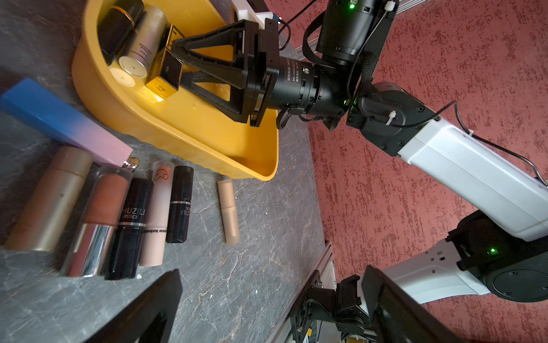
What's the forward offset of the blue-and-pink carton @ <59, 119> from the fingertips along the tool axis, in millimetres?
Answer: 68 mm
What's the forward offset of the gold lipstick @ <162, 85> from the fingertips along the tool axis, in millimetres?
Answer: 155 mm
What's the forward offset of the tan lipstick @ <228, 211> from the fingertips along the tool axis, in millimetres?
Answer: 151 mm
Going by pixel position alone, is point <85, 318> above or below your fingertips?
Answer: Below
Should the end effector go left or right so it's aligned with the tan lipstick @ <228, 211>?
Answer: Left
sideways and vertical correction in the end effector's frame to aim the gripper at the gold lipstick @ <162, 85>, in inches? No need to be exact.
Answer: 5 in to the left, 3 in up
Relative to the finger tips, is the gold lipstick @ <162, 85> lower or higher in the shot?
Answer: Higher
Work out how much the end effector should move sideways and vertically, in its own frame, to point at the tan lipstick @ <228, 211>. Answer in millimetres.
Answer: 60 mm to the left, 79 mm down
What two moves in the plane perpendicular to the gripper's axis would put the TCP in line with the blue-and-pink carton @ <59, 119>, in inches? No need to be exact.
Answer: 6 in to the left, 2 in up
